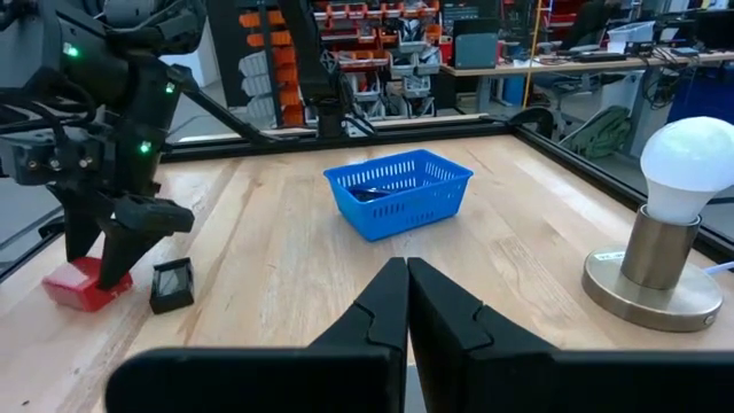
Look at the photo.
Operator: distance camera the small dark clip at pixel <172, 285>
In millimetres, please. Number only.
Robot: 345
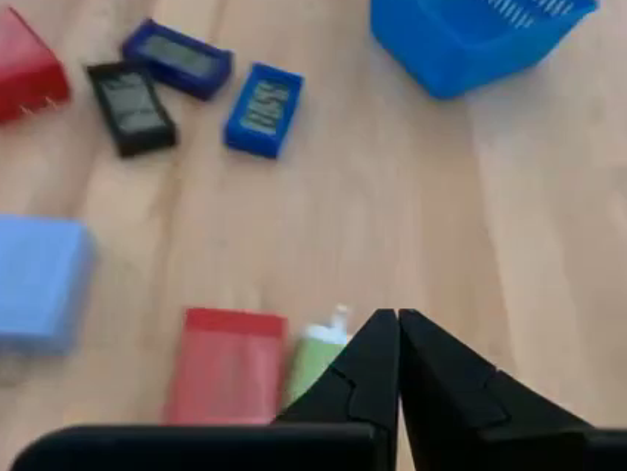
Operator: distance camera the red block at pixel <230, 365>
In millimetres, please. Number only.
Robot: 197
